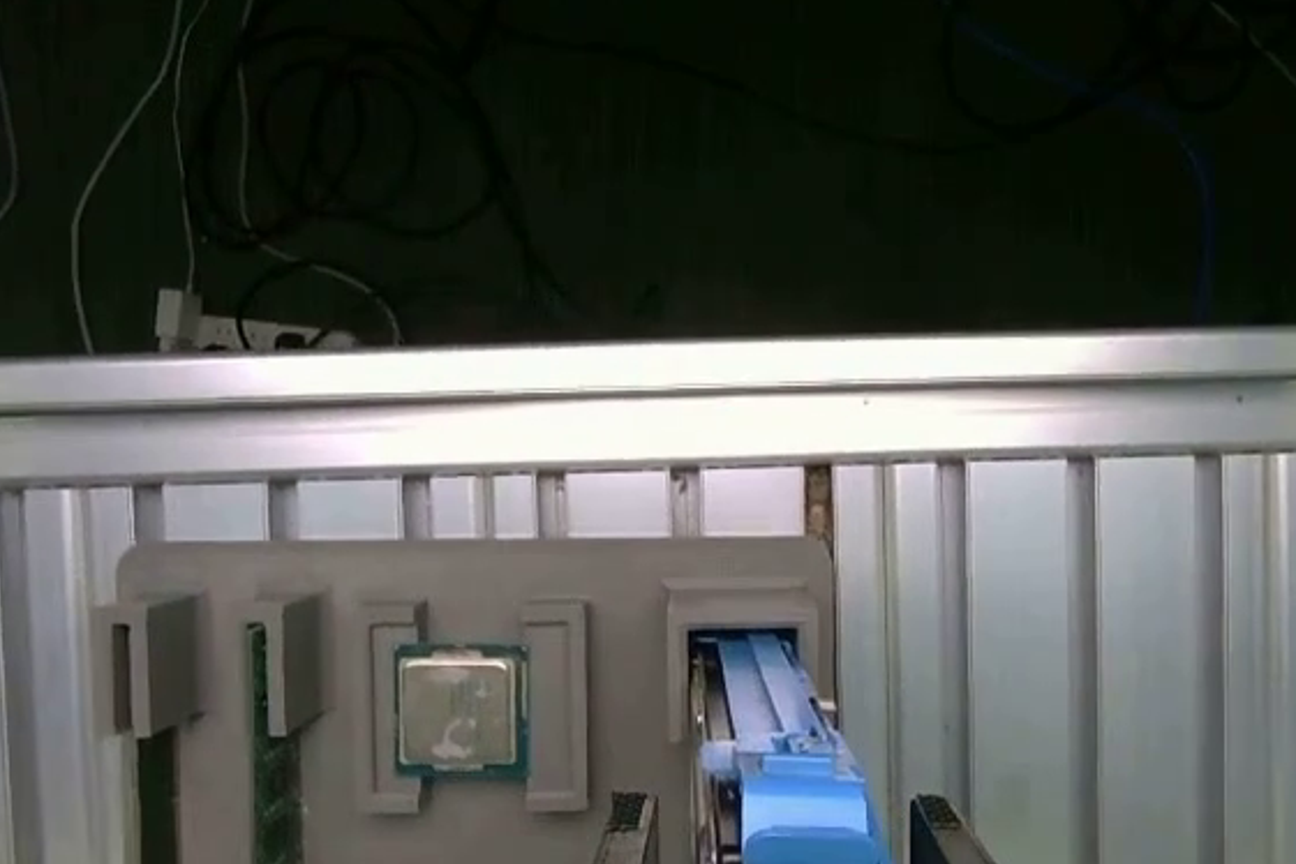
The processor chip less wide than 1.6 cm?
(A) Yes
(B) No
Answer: (B) No
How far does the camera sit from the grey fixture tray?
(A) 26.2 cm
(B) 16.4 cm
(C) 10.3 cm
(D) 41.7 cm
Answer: (A) 26.2 cm
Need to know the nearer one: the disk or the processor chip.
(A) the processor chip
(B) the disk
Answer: (B) the disk
